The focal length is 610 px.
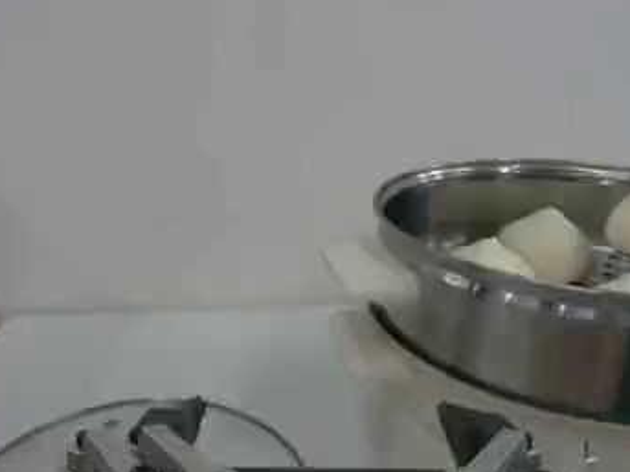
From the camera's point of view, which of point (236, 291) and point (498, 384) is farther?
point (236, 291)

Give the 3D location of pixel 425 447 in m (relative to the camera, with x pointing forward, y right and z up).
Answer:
(0.408, 0.075, -0.144)

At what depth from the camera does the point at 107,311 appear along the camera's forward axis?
745 mm

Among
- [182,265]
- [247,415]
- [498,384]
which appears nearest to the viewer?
[498,384]

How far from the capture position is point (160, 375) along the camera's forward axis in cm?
61.4

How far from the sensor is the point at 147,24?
2.069ft

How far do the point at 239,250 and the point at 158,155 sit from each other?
0.479ft

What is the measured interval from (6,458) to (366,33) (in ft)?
1.738

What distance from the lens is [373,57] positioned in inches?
25.85

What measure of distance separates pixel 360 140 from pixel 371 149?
0.017 m

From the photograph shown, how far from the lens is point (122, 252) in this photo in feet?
2.369

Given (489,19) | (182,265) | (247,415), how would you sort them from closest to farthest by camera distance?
1. (247,415)
2. (489,19)
3. (182,265)

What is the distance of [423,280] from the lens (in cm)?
35.6

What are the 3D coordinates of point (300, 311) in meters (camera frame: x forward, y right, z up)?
(0.742, -0.019, -0.093)

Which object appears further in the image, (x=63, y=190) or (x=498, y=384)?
(x=63, y=190)

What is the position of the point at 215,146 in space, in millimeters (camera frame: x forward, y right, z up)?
(682, -112, 100)

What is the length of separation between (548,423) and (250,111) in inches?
18.11

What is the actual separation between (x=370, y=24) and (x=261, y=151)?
0.581 ft

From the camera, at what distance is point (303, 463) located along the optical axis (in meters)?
0.493

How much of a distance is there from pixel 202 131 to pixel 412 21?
0.252 m

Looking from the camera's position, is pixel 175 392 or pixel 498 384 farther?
pixel 175 392

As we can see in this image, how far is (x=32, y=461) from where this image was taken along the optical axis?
48.7 cm

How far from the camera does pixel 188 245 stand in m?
0.724
